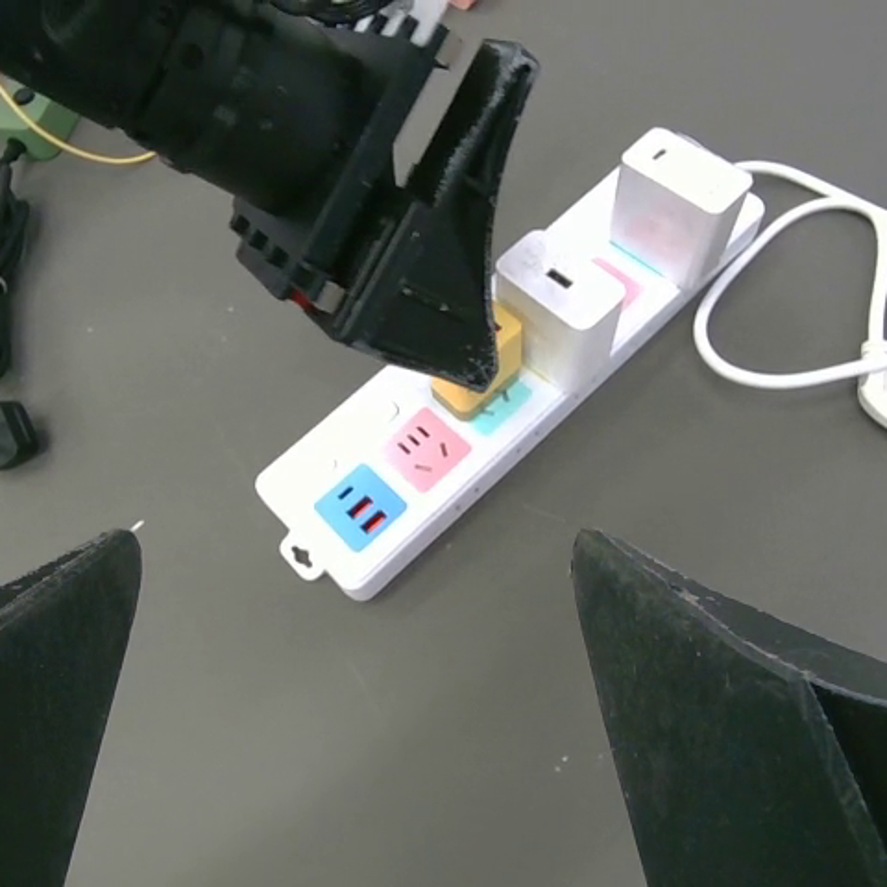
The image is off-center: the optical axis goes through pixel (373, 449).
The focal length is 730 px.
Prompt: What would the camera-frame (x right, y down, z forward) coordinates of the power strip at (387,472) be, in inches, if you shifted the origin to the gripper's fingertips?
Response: (0.4, -0.4, 8.0)

